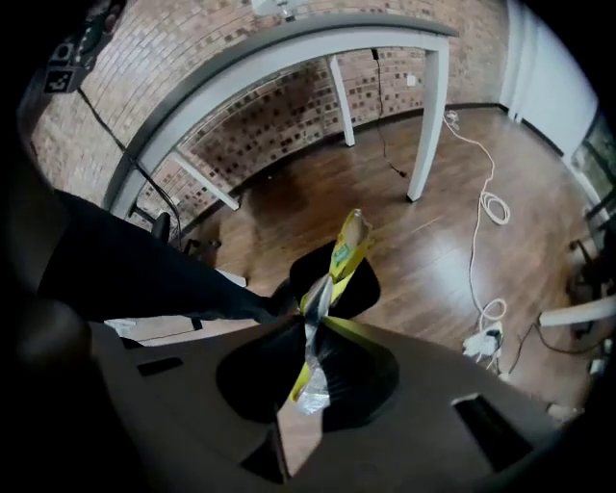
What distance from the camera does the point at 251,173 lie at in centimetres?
113.5

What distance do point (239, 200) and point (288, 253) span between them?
31.13 inches

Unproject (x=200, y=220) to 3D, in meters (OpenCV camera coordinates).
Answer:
(-1.141, -0.252, 1.329)

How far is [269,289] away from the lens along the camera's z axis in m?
0.752

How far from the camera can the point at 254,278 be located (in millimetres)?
813

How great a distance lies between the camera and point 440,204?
0.606m

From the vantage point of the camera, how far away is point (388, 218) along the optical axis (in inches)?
27.06

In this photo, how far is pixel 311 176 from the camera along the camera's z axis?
3.301 ft

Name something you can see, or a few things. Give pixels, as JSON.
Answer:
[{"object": "wrapper", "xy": [344, 251]}, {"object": "round black bin", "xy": [364, 286]}]

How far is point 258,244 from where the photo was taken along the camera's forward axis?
35.90 inches

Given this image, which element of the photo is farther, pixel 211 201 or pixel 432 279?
pixel 211 201

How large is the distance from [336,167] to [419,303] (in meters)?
0.967

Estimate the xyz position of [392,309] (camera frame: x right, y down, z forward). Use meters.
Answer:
(0.350, 0.274, 0.525)

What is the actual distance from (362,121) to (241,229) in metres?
1.337

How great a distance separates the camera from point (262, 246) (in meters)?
0.895

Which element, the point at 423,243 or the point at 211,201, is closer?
the point at 423,243

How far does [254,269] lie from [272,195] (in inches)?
22.29
